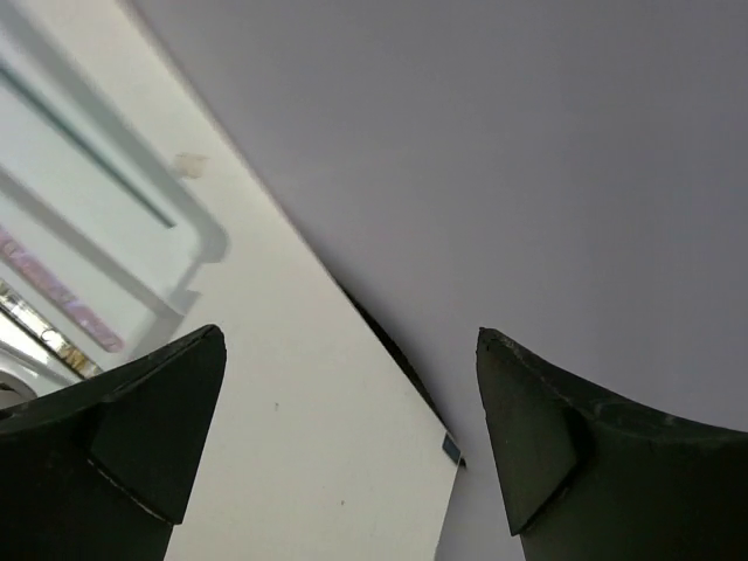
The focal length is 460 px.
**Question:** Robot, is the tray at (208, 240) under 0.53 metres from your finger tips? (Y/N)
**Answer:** Y.

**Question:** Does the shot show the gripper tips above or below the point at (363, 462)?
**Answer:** Above.

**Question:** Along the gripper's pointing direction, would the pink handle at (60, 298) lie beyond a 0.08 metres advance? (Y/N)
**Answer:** Y.

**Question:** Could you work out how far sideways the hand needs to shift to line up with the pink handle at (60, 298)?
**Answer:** Left by 0.206 metres.

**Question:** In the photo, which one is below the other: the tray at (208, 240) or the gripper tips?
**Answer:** The gripper tips.

